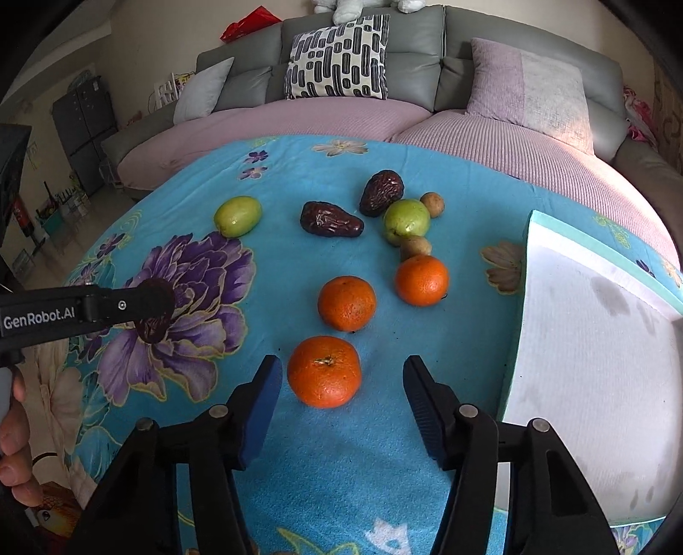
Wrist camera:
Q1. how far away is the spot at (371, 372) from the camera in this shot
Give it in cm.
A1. 14.6

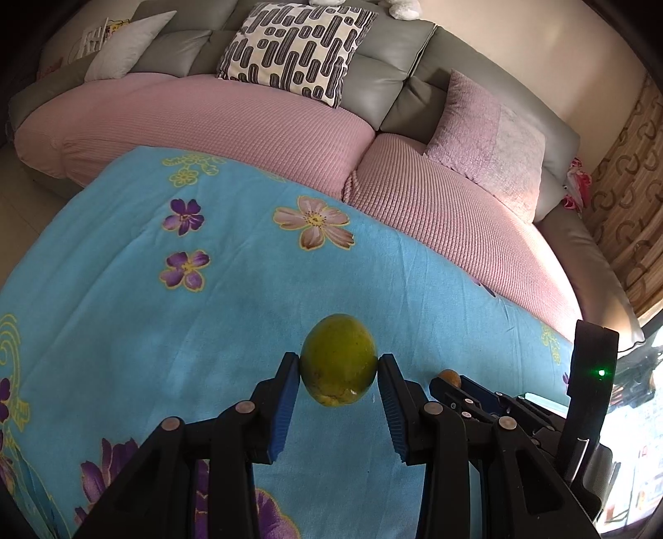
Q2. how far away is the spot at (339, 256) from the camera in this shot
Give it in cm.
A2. 25.1

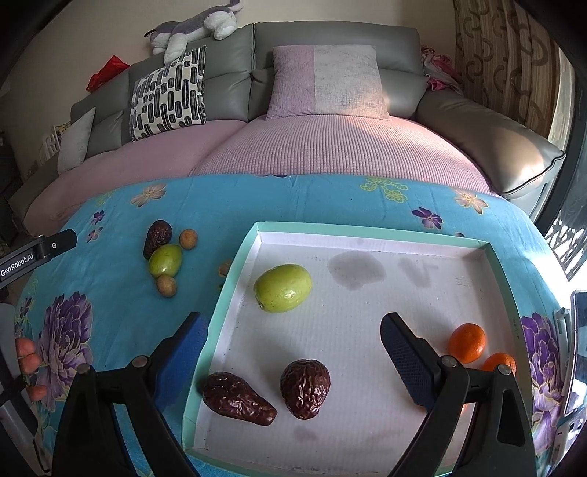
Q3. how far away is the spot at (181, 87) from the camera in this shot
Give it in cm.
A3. 63.9

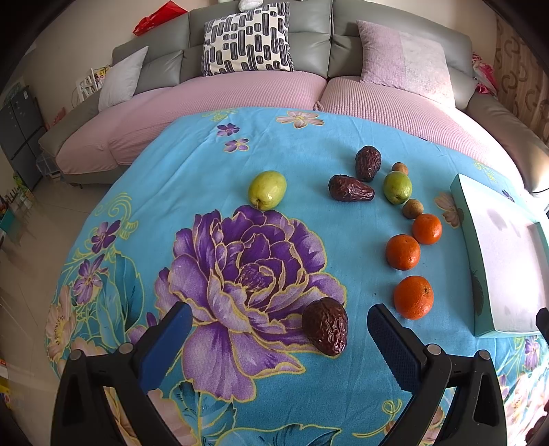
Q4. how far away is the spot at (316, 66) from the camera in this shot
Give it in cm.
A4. 68.5

